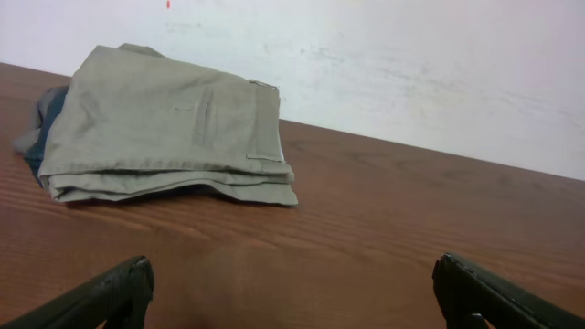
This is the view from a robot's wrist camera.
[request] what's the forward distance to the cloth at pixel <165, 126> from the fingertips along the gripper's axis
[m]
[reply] 0.265
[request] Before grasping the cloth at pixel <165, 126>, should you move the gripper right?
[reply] No
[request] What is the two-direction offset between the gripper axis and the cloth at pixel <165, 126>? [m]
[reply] left by 0.153 and down by 0.042
